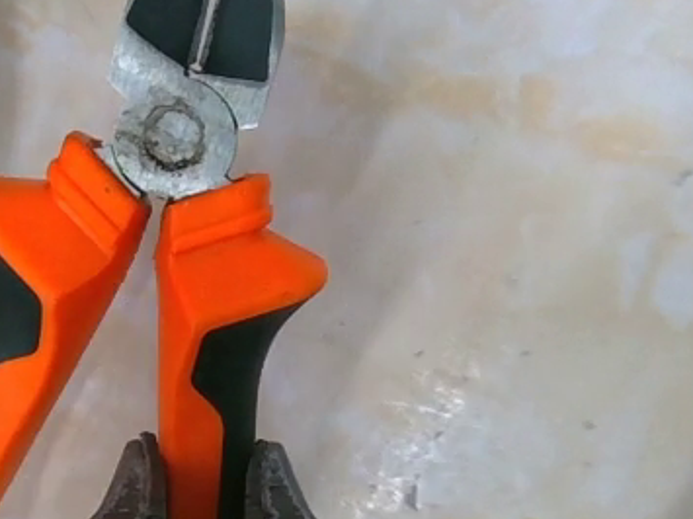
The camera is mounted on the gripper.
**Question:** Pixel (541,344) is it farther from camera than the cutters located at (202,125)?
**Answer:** Yes

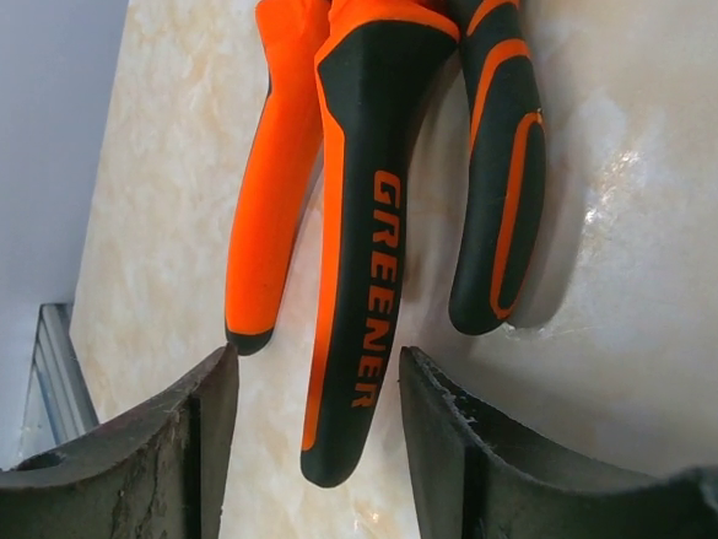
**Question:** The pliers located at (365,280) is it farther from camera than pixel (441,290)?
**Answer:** No

